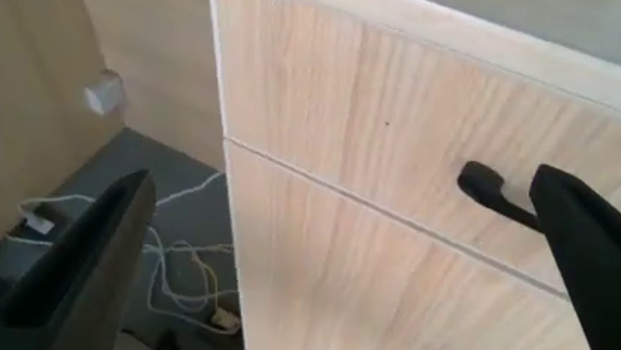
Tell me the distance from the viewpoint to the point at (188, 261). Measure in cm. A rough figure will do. 113 centimeters
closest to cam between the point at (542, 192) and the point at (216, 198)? the point at (542, 192)
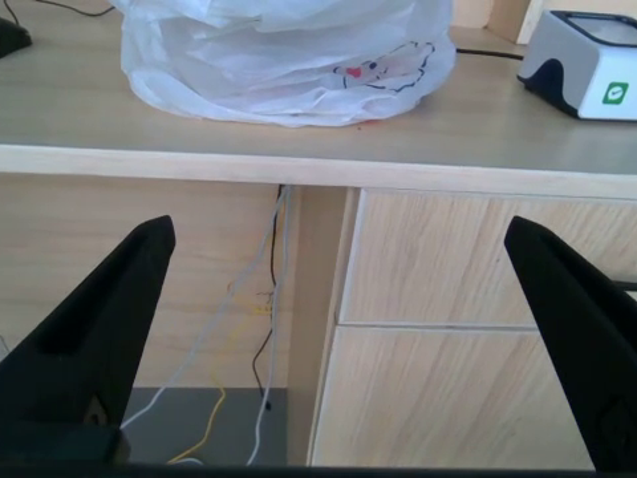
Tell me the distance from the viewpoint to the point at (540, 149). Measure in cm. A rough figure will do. 29 centimeters
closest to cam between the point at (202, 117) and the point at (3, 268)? the point at (202, 117)
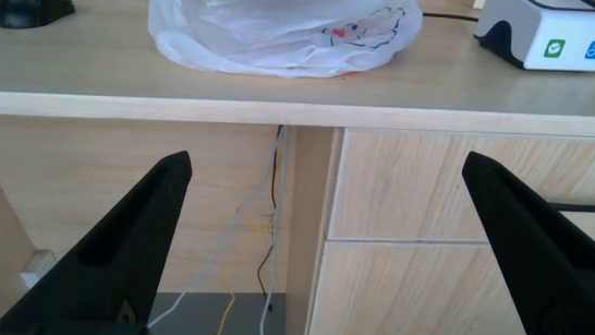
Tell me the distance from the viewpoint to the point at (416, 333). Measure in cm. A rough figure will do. 48 centimeters
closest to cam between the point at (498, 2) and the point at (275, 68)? the point at (275, 68)
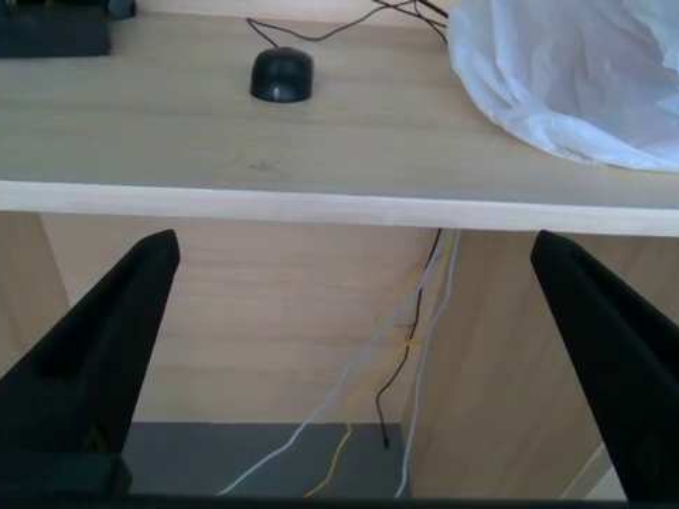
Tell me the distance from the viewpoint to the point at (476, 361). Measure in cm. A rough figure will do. 76 centimeters
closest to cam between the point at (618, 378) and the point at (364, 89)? the point at (618, 378)
